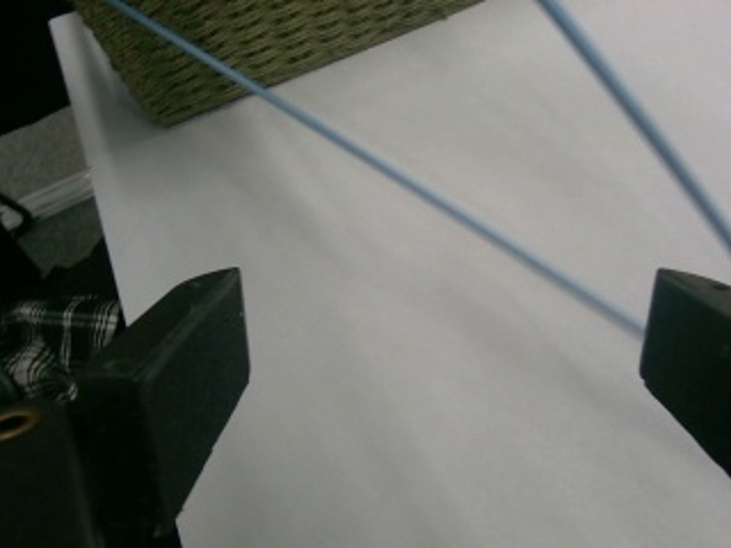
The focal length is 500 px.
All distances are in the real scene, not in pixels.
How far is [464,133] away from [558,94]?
7.4 centimetres

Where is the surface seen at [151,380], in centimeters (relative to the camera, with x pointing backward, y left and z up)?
(-6.5, 2.7, -1.4)

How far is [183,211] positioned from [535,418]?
251mm

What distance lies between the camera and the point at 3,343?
1.232ft

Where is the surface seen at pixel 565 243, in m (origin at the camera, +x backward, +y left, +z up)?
(-0.283, -0.117, 0.018)

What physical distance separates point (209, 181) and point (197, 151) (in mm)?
30

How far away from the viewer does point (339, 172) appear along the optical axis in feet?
1.090

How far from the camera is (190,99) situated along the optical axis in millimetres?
363

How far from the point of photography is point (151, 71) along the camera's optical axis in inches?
13.38

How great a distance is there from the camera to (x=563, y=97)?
336 millimetres

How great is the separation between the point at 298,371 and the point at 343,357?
25mm

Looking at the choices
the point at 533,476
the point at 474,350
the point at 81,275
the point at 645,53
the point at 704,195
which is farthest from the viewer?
the point at 81,275

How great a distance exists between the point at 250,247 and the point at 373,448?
14.4cm

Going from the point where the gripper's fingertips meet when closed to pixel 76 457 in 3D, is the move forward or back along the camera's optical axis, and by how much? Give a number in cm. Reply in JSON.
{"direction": "back", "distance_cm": 5.4}

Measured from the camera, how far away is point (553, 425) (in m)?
0.237

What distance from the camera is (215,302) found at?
0.085 metres

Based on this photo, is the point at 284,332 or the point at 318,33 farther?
the point at 318,33

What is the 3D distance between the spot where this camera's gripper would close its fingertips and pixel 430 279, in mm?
174

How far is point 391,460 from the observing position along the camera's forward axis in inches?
9.49

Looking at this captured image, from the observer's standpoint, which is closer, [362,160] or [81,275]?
[362,160]

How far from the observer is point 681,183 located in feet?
0.947

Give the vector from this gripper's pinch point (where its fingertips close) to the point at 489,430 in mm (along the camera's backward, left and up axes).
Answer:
(-129, -45, -70)

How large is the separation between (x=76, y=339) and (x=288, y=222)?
0.538ft

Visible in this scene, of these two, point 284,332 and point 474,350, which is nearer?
point 474,350

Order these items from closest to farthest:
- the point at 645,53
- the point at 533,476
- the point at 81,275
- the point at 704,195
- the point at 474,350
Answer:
the point at 533,476 → the point at 474,350 → the point at 704,195 → the point at 645,53 → the point at 81,275

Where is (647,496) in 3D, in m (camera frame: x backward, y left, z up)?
(-0.215, -0.128, -0.101)

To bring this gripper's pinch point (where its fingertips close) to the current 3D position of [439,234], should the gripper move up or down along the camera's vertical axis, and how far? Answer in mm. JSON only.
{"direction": "up", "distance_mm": 31}
